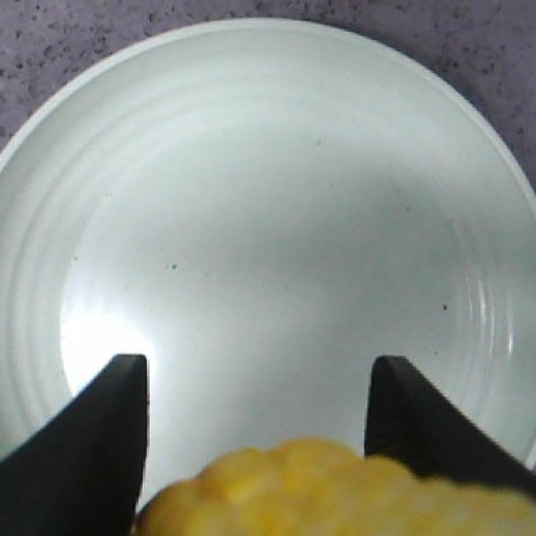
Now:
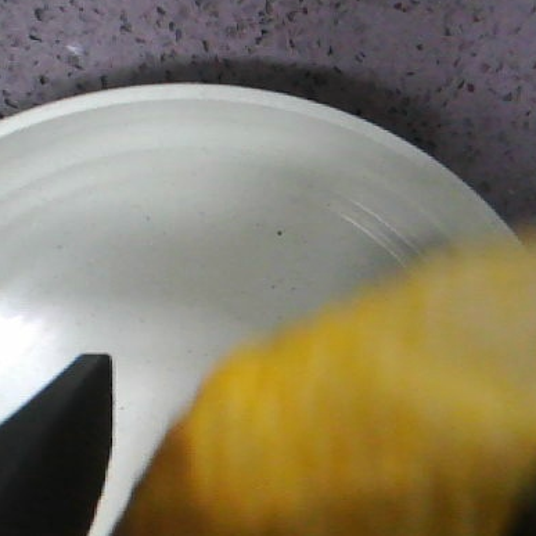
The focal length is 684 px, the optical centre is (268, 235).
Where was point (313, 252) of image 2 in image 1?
[341, 181]
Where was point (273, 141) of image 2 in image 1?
[309, 94]
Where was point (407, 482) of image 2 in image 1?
moved
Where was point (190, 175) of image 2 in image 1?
[251, 122]
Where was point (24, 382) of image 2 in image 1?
[130, 280]
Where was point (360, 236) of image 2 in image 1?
[375, 166]
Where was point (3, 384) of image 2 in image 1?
[116, 280]
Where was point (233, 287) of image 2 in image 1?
[282, 209]
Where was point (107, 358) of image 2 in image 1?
on the gripper
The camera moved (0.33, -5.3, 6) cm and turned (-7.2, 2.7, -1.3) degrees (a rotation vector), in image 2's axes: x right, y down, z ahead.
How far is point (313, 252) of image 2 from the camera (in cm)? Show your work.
Same point in image 1: (341, 181)
Lens distortion: small
Corrected for the turn = (341, 181) rotated by (7.2, -2.7, 1.3) degrees = (312, 95)
Disparity in y = 95 - 252 = -157 px
Pixels from centre = 95 - 235 = -140 px
Depth = (focal length * move down - pixels from centre * move ahead) / disparity = (684 * (-5.3) - (-140) * 6) / (-157) = (-3625.2 - (-840)) / (-157) = -2785.2 / (-157) = 17.7 cm
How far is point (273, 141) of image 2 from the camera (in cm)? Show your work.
Same point in image 1: (309, 94)
Lens distortion: small
Corrected for the turn = (309, 94) rotated by (7.2, -2.7, 1.3) degrees = (282, 3)
Disparity in y = 3 - 141 = -138 px
Pixels from centre = 3 - 235 = -232 px
Depth = (focal length * move down - pixels from centre * move ahead) / disparity = (684 * (-5.3) - (-232) * 6) / (-138) = (-3625.2 - (-1392)) / (-138) = -2233.2 / (-138) = 16.2 cm
